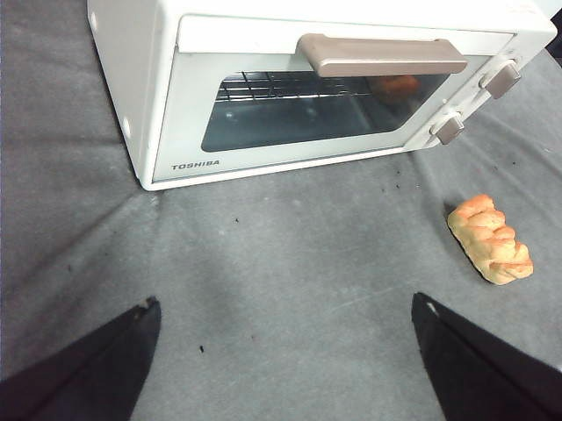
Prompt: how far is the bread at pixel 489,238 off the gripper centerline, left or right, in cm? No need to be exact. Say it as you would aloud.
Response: right twenty-two centimetres

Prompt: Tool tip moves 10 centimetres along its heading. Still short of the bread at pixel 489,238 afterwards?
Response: yes

